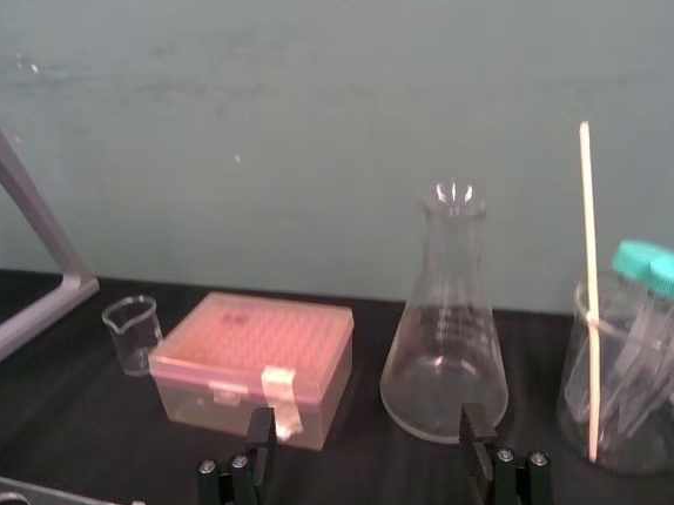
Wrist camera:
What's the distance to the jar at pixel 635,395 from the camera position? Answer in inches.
9.6

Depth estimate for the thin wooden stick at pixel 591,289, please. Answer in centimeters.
25.8

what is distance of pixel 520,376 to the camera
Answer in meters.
0.330

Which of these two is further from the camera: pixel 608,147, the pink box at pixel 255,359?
pixel 608,147

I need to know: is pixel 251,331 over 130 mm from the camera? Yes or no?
yes

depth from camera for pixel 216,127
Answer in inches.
26.7

